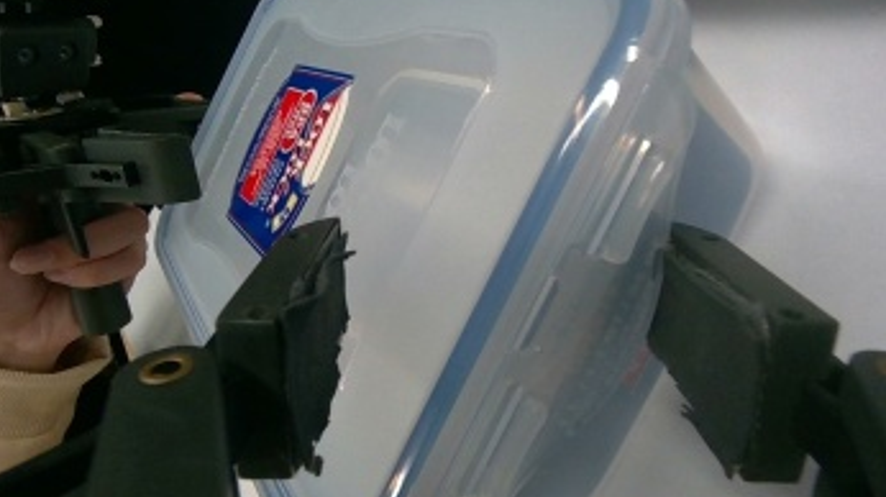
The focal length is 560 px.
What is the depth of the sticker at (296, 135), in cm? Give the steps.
Physical size ≈ 5.3 cm
Edge pixels: (245, 237), (329, 70)
Apparent size = √((329 - 245)² + (237 - 70)²) = 187 px
Depth = focal length · physical size / apparent size = 560 · 5.3 / 187 = 15.9 cm
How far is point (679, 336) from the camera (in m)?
0.085
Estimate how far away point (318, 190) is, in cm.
13.7
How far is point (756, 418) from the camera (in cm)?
6.9
